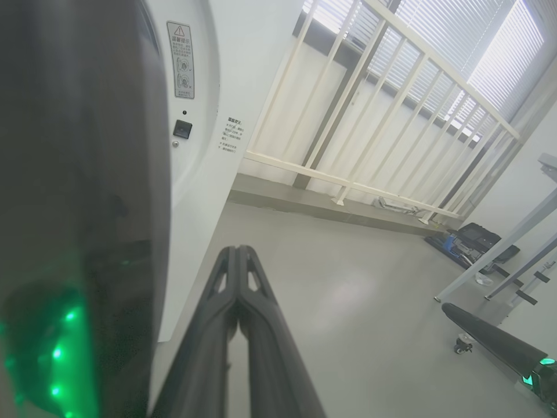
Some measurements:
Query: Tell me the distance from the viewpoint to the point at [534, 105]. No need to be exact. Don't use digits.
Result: two hundred four centimetres
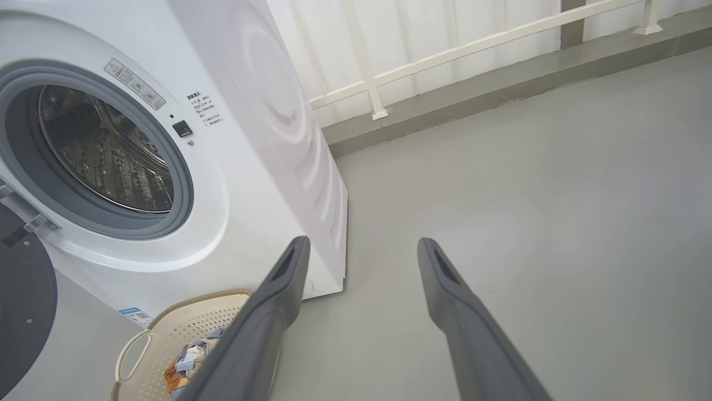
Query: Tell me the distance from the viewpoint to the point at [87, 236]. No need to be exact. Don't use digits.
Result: fifty-two centimetres
